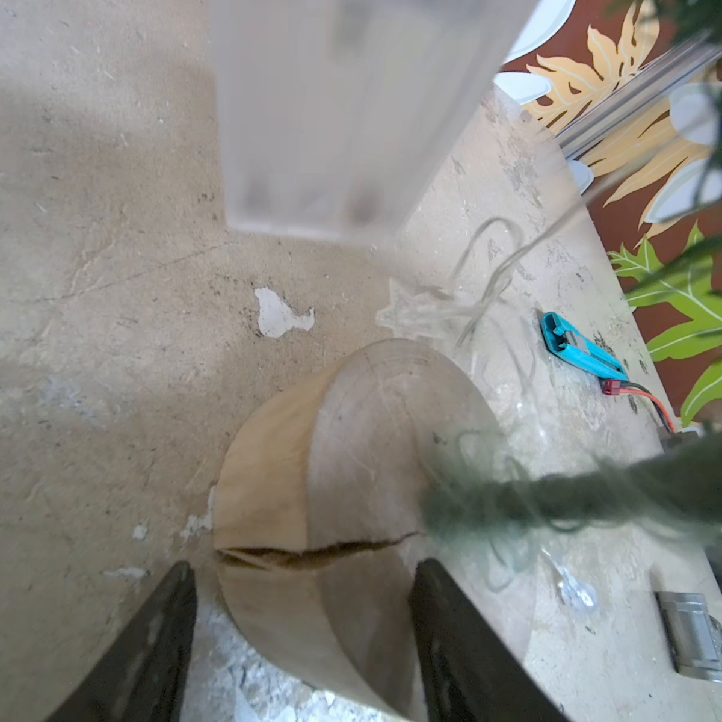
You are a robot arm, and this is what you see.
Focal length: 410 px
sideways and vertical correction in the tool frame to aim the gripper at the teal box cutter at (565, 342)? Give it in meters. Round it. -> Right 0.20 meters / down 0.04 meters.
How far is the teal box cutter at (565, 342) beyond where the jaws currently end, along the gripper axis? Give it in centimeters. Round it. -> 22 centimeters.
